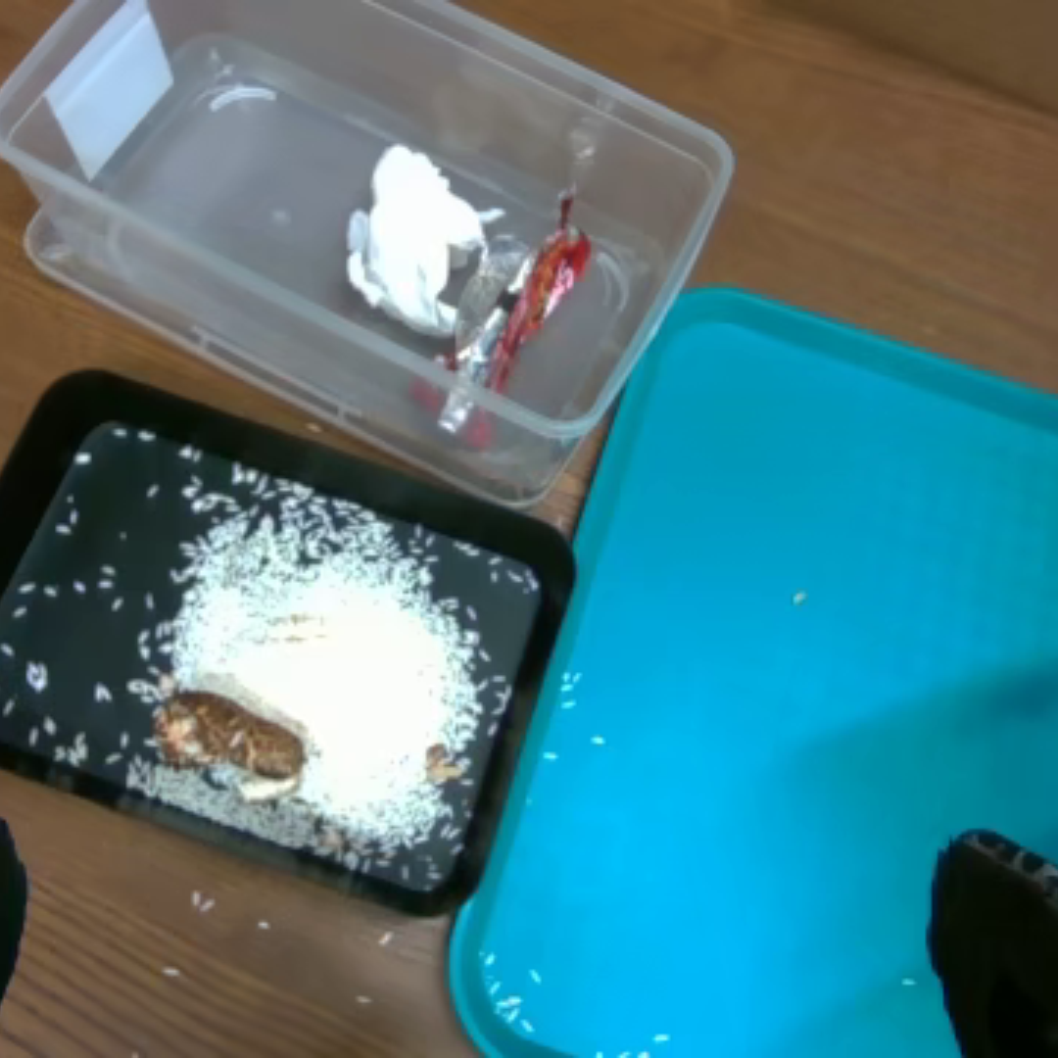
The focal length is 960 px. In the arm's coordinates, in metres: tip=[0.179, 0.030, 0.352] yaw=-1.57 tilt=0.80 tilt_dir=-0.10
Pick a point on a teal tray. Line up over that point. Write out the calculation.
Teal tray: at (853, 671)
Going straight down, the gripper lands at: (390, 867)
Error right in the image: about 0.229 m
Error up in the image: about 0.097 m
Image right, in the arm's axes = (cos(yaw), sin(yaw)) = (cos(-1.57), sin(-1.57)) = (0.001, -1.000)
Image up, in the arm's axes = (-sin(yaw), cos(yaw)) = (1.000, 0.001)
Move = error right * image right + error up * image up = 0.229 * (0.001, -1.000) + 0.097 * (1.000, 0.001) = (0.097, -0.229) m
Target = tip + move = (0.179, 0.030) + (0.097, -0.229) = (0.276, -0.199) m
Length of the move = sqrt(0.097^2 + (-0.229)^2) = 0.249 m
Lined up already (within 0.02 m)? 0.249 >= 0.02, so no
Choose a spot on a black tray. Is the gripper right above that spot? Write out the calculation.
Black tray: at (98, 412)
Going straight down, the gripper lands at: (390, 867)
Error right in the image: about -0.157 m
Error up in the image: about 0.215 m
Image right, in the arm's axes = (cos(yaw), sin(yaw)) = (cos(-1.57), sin(-1.57)) = (0.001, -1.000)
Image up, in the arm's axes = (-sin(yaw), cos(yaw)) = (1.000, 0.001)
Move = error right * image right + error up * image up = -0.157 * (0.001, -1.000) + 0.215 * (1.000, 0.001) = (0.215, 0.157) m
Target = tip + move = (0.179, 0.030) + (0.215, 0.157) = (0.394, 0.187) m
Length of the move = sqrt(0.215^2 + 0.157^2) = 0.266 m
Lined up (within 0.02 m)? 0.266 >= 0.02, so no
